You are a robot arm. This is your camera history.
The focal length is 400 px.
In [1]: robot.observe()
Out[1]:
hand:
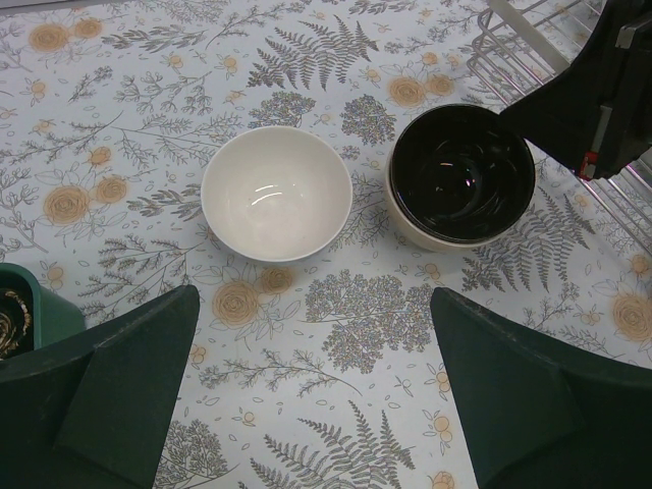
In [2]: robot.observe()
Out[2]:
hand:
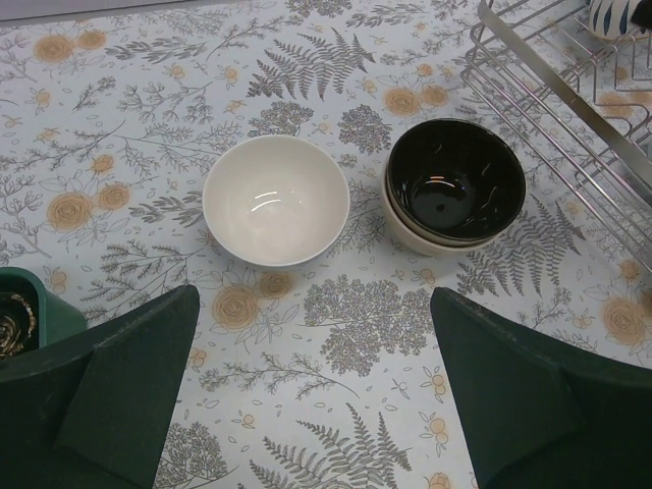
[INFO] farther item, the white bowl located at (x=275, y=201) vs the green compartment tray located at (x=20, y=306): the white bowl
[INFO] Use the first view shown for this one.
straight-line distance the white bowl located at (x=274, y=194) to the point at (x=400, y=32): 26.5 centimetres
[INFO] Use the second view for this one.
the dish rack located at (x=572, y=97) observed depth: 32.4 centimetres
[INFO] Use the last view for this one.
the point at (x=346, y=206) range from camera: 32.3 centimetres
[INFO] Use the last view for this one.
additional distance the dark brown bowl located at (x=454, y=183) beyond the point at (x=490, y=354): 26.3 centimetres
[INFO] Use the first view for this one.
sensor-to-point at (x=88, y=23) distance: 43.2 centimetres
